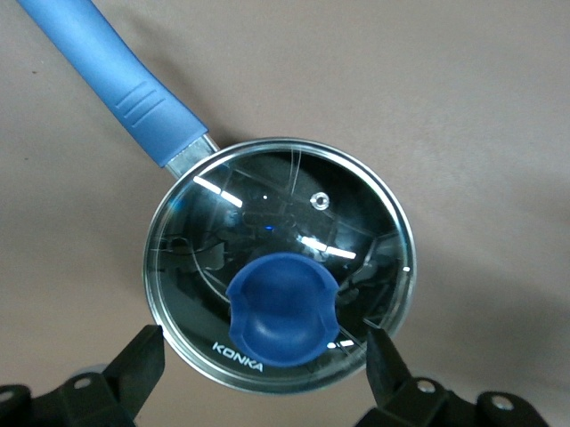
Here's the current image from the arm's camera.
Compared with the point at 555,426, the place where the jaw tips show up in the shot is higher.
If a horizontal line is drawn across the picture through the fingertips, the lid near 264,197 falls above it.
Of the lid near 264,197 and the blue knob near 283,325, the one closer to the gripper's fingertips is the blue knob.
